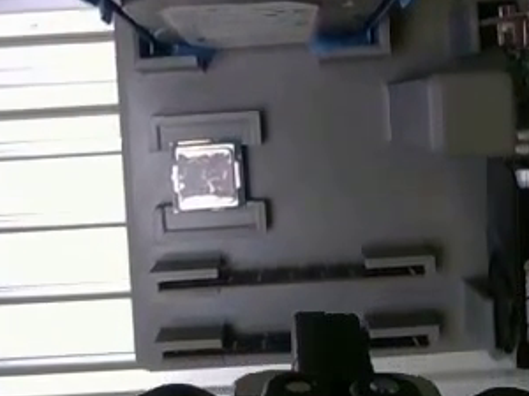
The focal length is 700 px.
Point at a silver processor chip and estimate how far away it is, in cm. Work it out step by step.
Pixel: (203, 166)
Edges: (171, 176), (242, 176)
Span in pixels = 242 − 171 = 71 px
Actual span ≈ 3.6 cm
Depth = focal length × actual span ÷ span in pixels = 700 × 3.6 ÷ 71 = 35.5 cm
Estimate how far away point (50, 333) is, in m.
0.376
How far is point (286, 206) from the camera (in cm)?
36.9
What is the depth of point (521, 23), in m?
0.302
